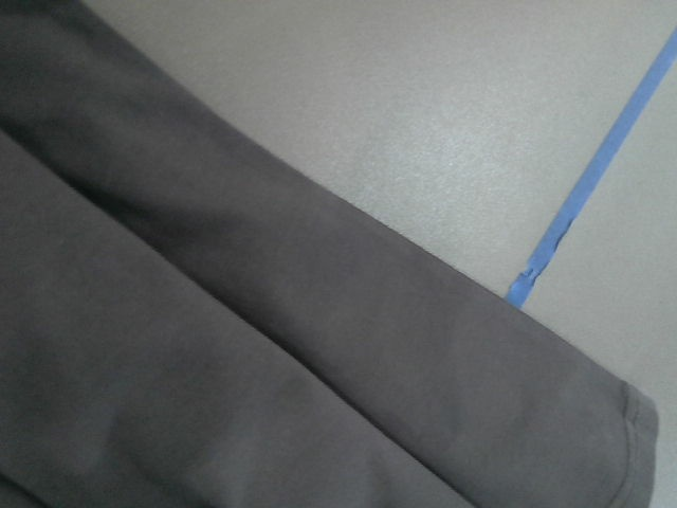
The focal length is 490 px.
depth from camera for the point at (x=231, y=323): approx. 14.5 cm
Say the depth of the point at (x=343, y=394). approx. 16.6 cm
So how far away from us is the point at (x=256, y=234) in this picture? approx. 15.5 cm
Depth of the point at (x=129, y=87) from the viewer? approx. 14.0 cm
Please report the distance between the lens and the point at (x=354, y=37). approx. 17.6 cm
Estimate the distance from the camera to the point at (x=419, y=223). approx. 18.7 cm
